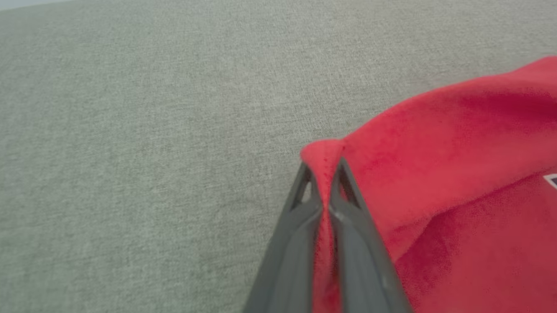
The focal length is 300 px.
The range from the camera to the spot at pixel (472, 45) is 20.2 centimetres.
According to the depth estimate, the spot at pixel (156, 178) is 15.2 centimetres from the camera.
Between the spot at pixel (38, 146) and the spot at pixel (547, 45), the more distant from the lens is the spot at pixel (547, 45).
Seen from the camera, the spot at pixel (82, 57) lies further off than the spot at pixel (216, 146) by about 5.7 centimetres.
